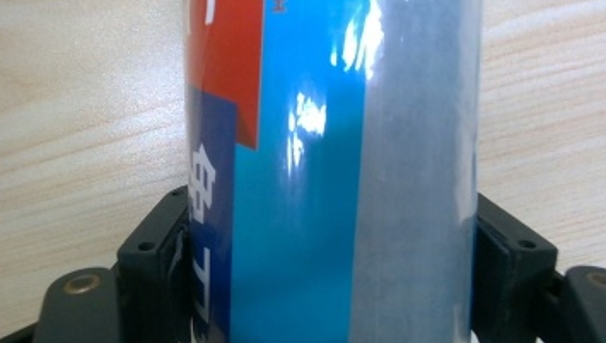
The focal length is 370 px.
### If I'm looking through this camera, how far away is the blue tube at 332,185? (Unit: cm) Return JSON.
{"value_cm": 5.9}

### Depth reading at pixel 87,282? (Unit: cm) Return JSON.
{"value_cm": 6.3}

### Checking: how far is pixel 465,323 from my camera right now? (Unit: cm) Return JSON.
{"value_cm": 7.1}

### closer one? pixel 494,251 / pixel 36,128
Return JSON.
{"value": "pixel 494,251"}

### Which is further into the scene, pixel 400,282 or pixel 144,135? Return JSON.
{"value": "pixel 144,135"}

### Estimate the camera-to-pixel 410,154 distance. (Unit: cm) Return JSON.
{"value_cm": 6.2}

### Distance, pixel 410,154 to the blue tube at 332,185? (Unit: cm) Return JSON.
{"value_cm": 1.4}

